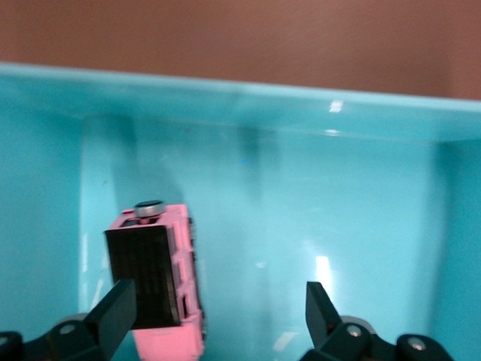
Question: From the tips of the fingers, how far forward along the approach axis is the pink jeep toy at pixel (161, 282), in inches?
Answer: 0.8

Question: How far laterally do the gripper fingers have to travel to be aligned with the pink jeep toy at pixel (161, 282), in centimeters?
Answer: left 4.0

